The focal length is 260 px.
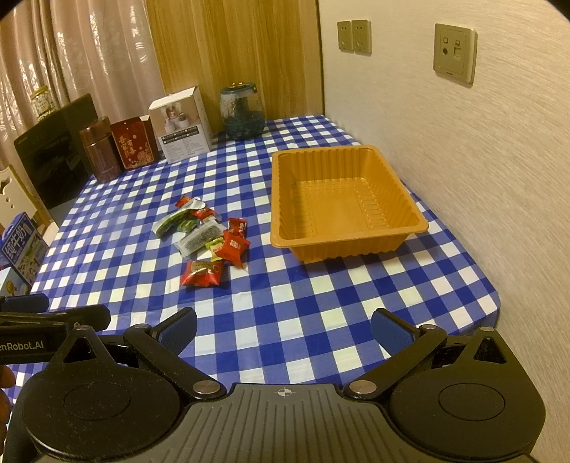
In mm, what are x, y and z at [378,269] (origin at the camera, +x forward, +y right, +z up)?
(354, 132, -33)

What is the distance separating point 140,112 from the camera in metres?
1.353

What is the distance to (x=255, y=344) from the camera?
0.298 metres

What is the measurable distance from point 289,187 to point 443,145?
0.294 meters

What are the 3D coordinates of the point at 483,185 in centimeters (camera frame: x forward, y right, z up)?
(29.1, 28.1, 8.5)

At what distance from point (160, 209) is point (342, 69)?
591mm

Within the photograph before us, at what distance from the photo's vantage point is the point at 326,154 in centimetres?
50.0

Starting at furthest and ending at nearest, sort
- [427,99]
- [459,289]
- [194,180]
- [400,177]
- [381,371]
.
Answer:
[194,180] > [400,177] > [427,99] > [459,289] > [381,371]

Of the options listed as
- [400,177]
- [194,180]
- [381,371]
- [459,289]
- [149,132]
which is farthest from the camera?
[149,132]

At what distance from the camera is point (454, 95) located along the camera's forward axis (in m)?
0.288

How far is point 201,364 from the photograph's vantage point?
0.930 ft

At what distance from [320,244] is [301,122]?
0.602m

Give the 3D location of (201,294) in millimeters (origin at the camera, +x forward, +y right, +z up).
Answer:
(359, -116, -68)

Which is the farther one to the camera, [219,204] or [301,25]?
[301,25]

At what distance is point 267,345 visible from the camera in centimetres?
29.6

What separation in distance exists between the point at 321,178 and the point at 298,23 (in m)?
0.536

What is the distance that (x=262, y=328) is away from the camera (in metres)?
0.314

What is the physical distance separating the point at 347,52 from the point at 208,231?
561mm

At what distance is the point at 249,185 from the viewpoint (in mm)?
548

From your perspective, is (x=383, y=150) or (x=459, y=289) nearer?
(x=459, y=289)

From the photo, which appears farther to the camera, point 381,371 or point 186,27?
point 186,27

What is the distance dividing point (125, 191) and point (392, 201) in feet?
2.098

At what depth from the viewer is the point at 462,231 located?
36.0 centimetres
